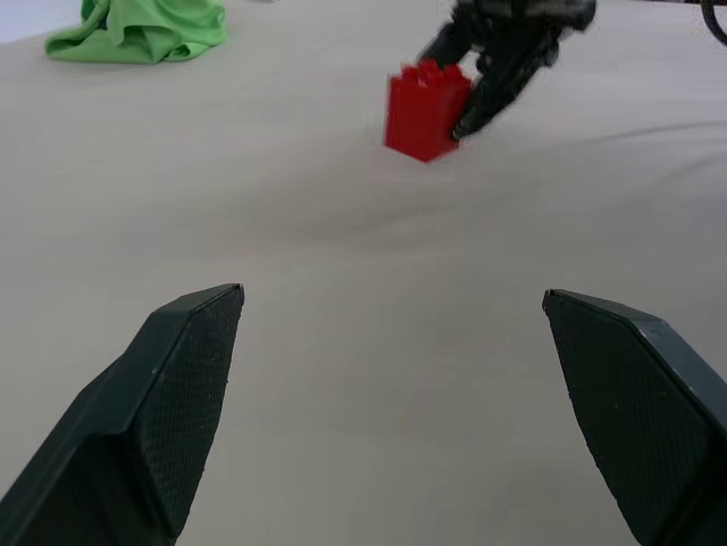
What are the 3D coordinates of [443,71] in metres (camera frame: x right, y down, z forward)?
(0.053, -0.135, 0.296)

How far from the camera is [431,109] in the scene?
0.956 feet

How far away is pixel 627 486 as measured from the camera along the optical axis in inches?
2.79

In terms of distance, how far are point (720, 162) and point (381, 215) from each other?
0.703 ft

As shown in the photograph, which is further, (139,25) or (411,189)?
(139,25)

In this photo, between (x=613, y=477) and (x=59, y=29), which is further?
(x=59, y=29)

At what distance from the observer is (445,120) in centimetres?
29.7

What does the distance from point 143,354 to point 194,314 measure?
0.48 inches

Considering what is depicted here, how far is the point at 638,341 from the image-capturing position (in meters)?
0.070

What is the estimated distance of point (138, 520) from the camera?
0.204 ft

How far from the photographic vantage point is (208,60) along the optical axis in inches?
20.30

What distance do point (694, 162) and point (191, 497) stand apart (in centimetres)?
32.9

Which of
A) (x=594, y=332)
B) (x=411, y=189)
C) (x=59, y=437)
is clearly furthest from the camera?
(x=411, y=189)

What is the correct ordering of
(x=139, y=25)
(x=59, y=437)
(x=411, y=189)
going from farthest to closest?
(x=139, y=25)
(x=411, y=189)
(x=59, y=437)

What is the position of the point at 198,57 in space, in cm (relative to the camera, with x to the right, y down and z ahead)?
(-19.6, -25.8, 52.7)

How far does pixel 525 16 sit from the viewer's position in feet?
0.914

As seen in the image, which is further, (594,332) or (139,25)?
(139,25)

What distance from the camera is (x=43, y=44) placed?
562 mm

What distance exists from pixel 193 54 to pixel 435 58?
13.58 inches

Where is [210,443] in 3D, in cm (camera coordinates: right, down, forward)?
(-2.7, 3.0, 8.0)

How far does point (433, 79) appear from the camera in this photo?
0.287m

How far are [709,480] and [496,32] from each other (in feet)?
1.030

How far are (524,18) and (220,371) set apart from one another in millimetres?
296
